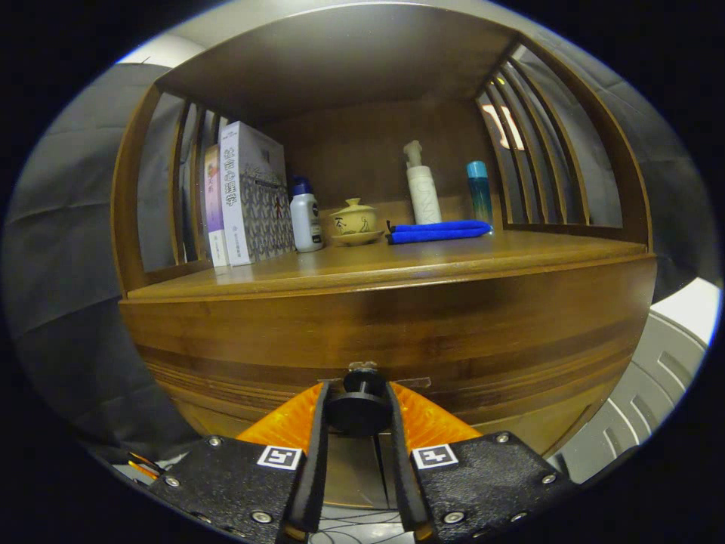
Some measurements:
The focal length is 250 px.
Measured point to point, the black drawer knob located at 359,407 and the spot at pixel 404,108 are 63 centimeters apart.
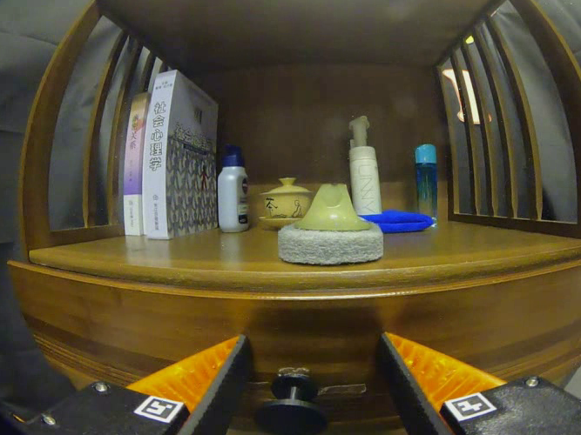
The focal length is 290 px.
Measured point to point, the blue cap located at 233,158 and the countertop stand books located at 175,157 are 9 centimeters apart.
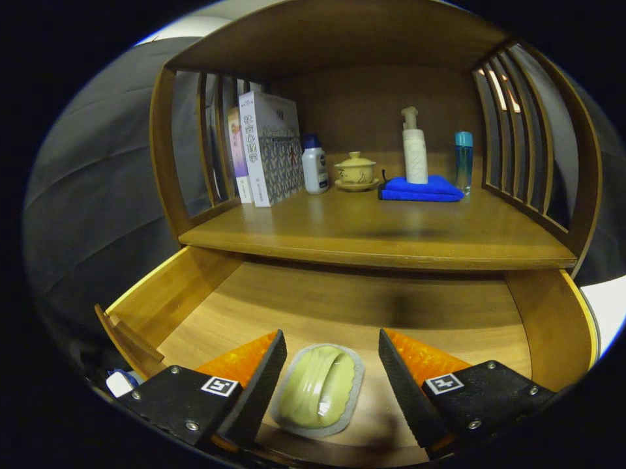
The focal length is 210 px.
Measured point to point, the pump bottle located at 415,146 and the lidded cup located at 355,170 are 13 centimeters apart.
